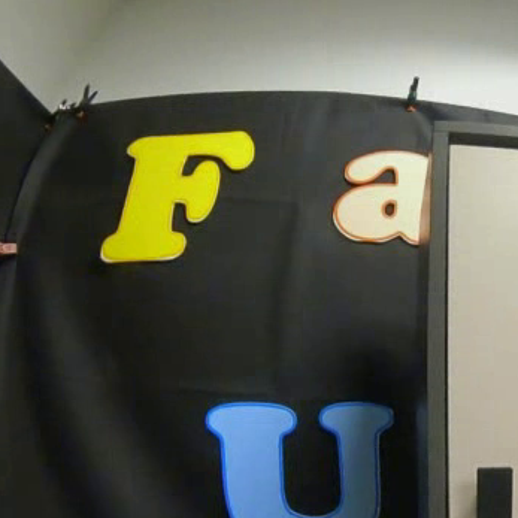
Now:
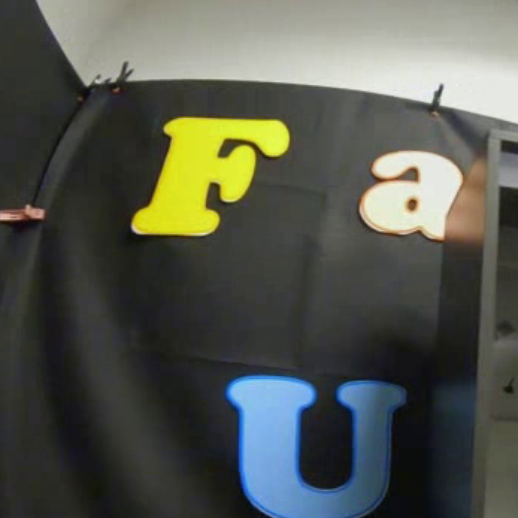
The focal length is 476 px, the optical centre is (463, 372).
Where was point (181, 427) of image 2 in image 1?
[166, 458]
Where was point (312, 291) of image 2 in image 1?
[288, 310]
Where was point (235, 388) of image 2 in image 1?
[214, 417]
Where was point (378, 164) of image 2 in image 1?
[351, 169]
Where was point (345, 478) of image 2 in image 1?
[334, 504]
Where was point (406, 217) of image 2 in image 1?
[384, 222]
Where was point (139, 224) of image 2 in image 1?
[108, 252]
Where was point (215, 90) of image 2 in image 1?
[180, 105]
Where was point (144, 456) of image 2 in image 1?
[131, 487]
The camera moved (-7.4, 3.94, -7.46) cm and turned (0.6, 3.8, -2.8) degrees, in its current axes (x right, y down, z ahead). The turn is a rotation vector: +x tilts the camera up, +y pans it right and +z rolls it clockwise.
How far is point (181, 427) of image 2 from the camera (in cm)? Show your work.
Match in image 1: (166, 458)
Lens distortion: too large to triangulate
Depth by eye ≈ 76.5 cm
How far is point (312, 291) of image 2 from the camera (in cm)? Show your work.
Match in image 1: (288, 310)
Lens distortion: too large to triangulate
Depth by eye ≈ 86.6 cm
